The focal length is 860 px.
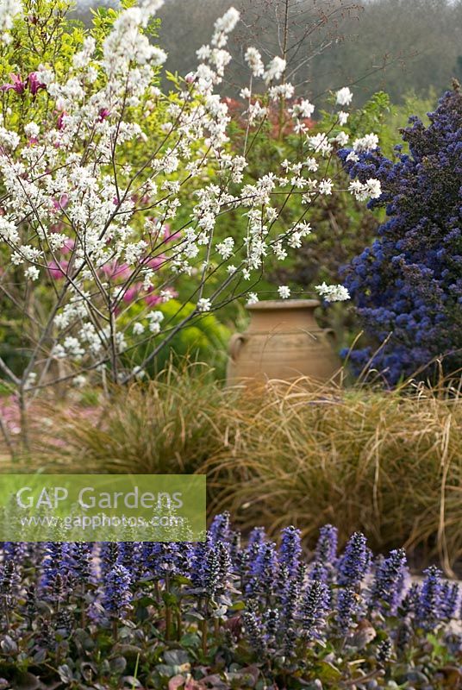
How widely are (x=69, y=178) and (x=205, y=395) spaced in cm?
125

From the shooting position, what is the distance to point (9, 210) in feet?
12.8

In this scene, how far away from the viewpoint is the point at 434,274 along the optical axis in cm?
446

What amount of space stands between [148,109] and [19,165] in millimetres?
1683

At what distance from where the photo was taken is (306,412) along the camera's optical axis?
388 cm

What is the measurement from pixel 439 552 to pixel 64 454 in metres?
1.76

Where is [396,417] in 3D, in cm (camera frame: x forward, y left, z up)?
(369, -72, -31)

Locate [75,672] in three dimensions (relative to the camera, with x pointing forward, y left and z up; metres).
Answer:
(1.86, 0.34, -0.71)

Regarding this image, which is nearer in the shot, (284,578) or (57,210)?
(284,578)

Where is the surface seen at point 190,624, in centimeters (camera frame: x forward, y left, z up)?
(207, 10, -68)

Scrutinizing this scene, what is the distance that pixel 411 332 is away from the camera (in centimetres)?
470

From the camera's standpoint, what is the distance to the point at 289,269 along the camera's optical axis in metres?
6.95

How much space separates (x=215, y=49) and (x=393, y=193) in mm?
1646

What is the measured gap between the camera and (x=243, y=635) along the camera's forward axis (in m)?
2.02

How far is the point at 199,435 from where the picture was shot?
12.9 ft

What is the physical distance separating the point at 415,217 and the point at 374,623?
2592 mm

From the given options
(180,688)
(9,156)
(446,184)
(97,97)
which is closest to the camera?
(180,688)

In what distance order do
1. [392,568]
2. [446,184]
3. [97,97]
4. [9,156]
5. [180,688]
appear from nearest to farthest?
[180,688] < [392,568] < [97,97] < [9,156] < [446,184]

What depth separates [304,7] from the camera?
4.01 meters

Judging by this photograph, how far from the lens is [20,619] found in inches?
82.0

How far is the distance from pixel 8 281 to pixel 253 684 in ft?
17.2

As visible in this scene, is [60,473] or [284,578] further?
[60,473]
